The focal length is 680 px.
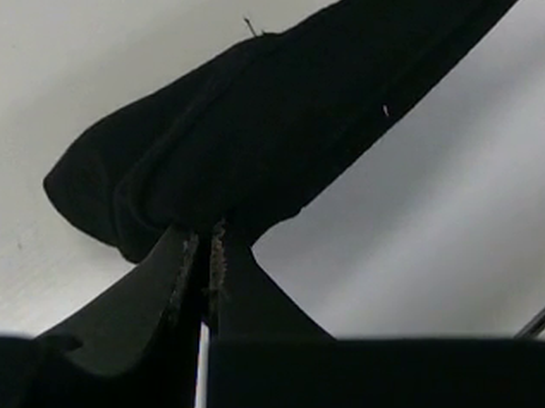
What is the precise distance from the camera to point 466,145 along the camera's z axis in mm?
560

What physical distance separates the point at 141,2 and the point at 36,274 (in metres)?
0.24

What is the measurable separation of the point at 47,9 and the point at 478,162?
0.38 meters

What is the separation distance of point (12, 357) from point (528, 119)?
1.949 feet

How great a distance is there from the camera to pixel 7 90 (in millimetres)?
510

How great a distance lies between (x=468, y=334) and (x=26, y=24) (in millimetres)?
419

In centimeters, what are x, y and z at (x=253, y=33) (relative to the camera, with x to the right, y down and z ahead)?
(-1.6, -14.3, 55.9)

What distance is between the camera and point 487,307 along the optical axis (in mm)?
524

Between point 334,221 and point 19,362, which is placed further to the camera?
point 334,221

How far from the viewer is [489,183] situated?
1.815 ft

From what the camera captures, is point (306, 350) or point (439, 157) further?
point (439, 157)

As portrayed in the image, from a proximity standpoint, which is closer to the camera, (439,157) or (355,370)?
(355,370)

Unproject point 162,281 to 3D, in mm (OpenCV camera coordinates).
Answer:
(-16, 11, 99)

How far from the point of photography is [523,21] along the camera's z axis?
60.5 centimetres

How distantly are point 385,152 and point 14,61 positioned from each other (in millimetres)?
305

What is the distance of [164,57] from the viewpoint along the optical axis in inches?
21.22

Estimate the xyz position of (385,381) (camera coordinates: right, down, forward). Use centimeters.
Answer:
(0.5, 0.8, 3.4)

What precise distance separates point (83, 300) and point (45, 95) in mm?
162

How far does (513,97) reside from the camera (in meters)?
0.58

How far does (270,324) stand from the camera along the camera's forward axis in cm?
8.4

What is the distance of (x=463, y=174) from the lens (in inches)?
21.74
